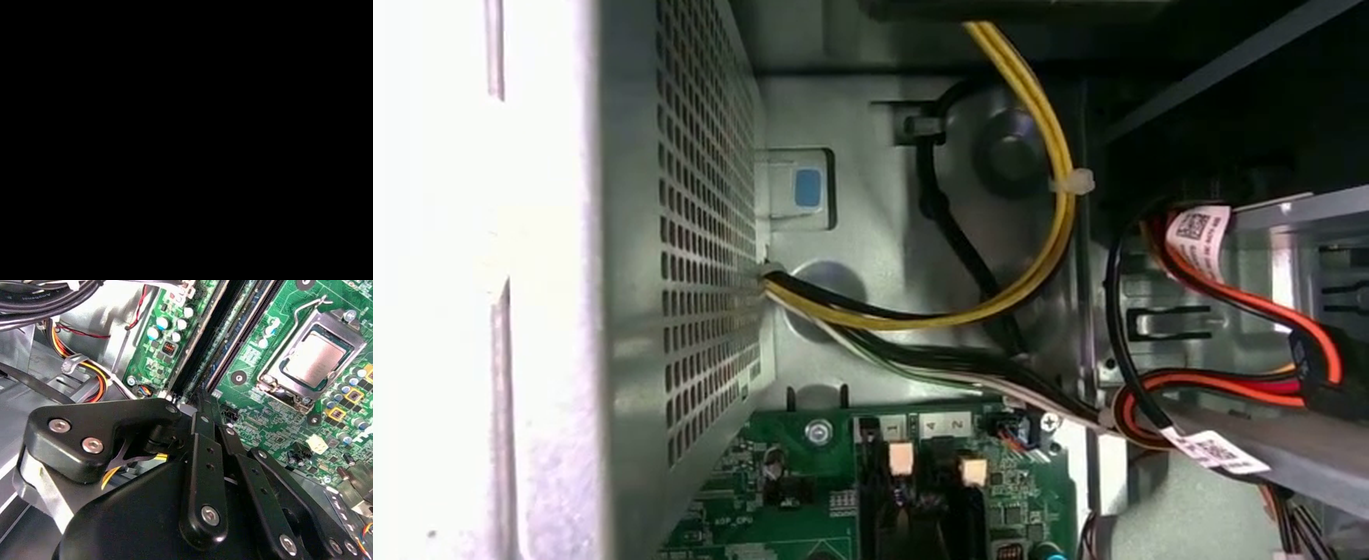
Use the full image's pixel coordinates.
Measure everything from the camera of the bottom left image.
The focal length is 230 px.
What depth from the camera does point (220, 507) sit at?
0.069m

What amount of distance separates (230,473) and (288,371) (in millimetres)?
105

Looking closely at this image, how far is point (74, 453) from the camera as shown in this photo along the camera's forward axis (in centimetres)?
6.9

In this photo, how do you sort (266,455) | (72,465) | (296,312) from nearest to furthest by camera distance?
1. (72,465)
2. (266,455)
3. (296,312)

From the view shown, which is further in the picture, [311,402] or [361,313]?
[311,402]

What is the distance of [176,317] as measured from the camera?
0.508 ft

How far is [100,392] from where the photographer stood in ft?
0.546

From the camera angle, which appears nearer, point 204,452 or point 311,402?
point 204,452

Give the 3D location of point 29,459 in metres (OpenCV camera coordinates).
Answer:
(-0.051, 0.013, 0.075)

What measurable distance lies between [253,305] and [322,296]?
4.4 cm

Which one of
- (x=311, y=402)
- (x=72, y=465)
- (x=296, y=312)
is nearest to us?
(x=72, y=465)

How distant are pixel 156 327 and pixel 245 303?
6.2 cm

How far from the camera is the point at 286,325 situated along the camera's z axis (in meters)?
0.158

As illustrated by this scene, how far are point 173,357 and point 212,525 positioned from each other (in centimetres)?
13.3

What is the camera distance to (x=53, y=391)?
0.126 meters

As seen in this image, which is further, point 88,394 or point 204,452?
point 88,394

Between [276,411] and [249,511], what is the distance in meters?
0.129

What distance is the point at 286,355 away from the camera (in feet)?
0.541

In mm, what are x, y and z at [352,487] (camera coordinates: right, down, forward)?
(154, 65, 211)

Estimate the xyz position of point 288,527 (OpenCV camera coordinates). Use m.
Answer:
(0.034, 0.036, 0.074)

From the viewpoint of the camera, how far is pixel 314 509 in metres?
0.097

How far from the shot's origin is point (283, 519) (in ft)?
0.253

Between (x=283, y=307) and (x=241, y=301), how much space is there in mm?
29
